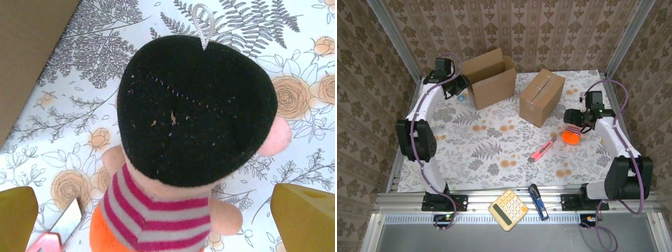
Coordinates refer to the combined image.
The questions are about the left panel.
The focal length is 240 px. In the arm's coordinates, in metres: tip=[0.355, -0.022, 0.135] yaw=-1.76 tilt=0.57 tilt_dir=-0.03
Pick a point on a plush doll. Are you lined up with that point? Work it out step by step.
Plush doll: pixel (195, 114)
Spot straight below the gripper: (161, 178)
Error right in the picture ≈ 0.020 m
Error up in the picture ≈ 0.034 m
Picture right, in the arm's axes = (cos(yaw), sin(yaw)) = (cos(-1.76), sin(-1.76)) = (-0.188, -0.982)
Picture up, in the arm's axes = (-sin(yaw), cos(yaw)) = (0.982, -0.188)
Move = error right · picture right + error up · picture up = 0.020 · (-0.188, -0.982) + 0.034 · (0.982, -0.188) = (0.030, -0.026) m
Goal = tip + move = (0.355, -0.022) + (0.030, -0.026) = (0.385, -0.048) m
Length of the move = √(0.030² + (-0.026)²) = 0.040 m
Lined up (within 0.02 m)? 0.040 ≥ 0.02, so no
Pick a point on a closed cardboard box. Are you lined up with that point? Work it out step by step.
Closed cardboard box: pixel (12, 42)
Spot straight below the gripper: (161, 178)
Error right in the picture ≈ -0.112 m
Error up in the picture ≈ 0.096 m
Picture right, in the arm's axes = (cos(yaw), sin(yaw)) = (cos(-1.76), sin(-1.76)) = (-0.188, -0.982)
Picture up, in the arm's axes = (-sin(yaw), cos(yaw)) = (0.982, -0.188)
Move = error right · picture right + error up · picture up = -0.112 · (-0.188, -0.982) + 0.096 · (0.982, -0.188) = (0.115, 0.092) m
Goal = tip + move = (0.355, -0.022) + (0.115, 0.092) = (0.470, 0.070) m
Length of the move = √(0.115² + 0.092²) = 0.147 m
Lined up (within 0.02 m)? 0.147 ≥ 0.02, so no
